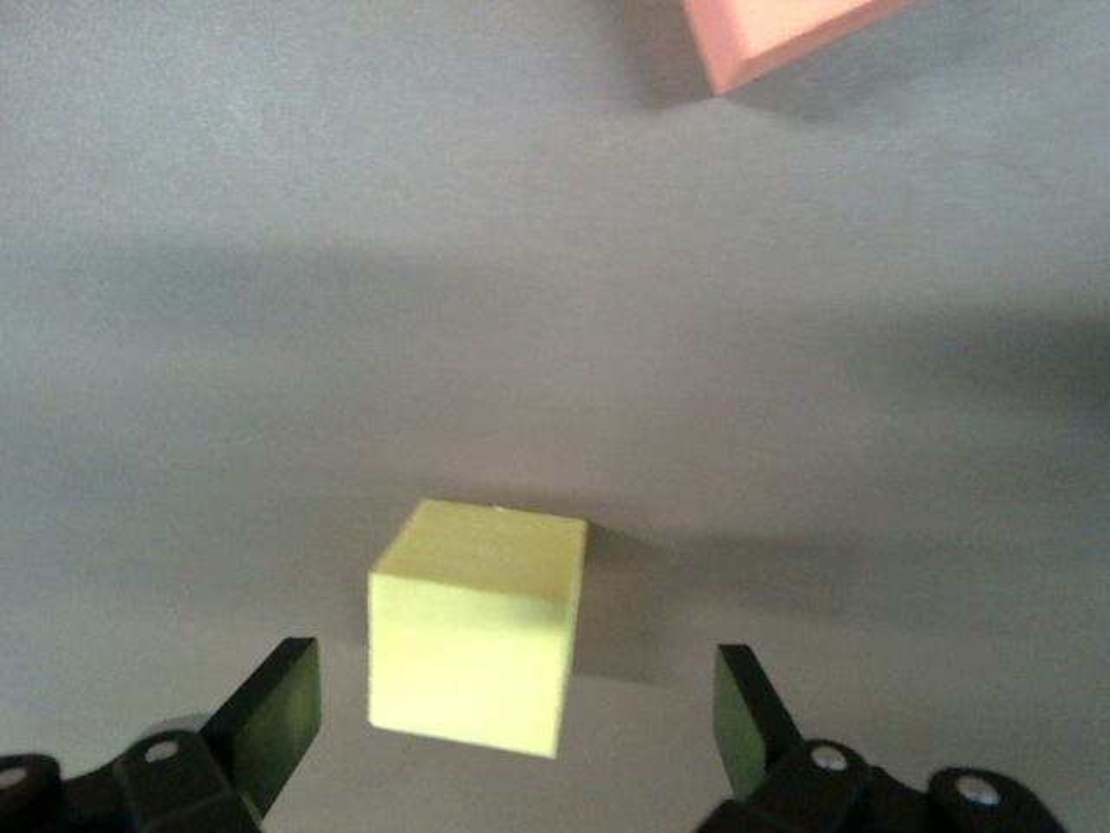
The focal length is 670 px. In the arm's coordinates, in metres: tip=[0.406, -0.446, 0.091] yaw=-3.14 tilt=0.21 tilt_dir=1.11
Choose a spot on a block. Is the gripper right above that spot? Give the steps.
Block: pixel (474, 625)
Where the gripper would land: (542, 575)
Offset right in the picture ≈ -0.021 m
Offset up in the picture ≈ -0.012 m
Picture right, in the arm's axes = (cos(yaw), sin(yaw)) = (cos(-3.14), sin(-3.14)) = (-1.000, -0.002)
Picture up, in the arm's axes = (-sin(yaw), cos(yaw)) = (0.002, -1.000)
Move = offset right * picture right + offset up * picture up = -0.021 * (-1.000, -0.002) + (-0.012) * (0.002, -1.000) = (0.021, 0.012) m
Goal = tip + move = (0.406, -0.446) + (0.021, 0.012) = (0.427, -0.434) m
Distance to move = sqrt(0.021^2 + 0.012^2) = 0.024 m
Lined up (within 0.02 m)? 0.024 >= 0.02, so no
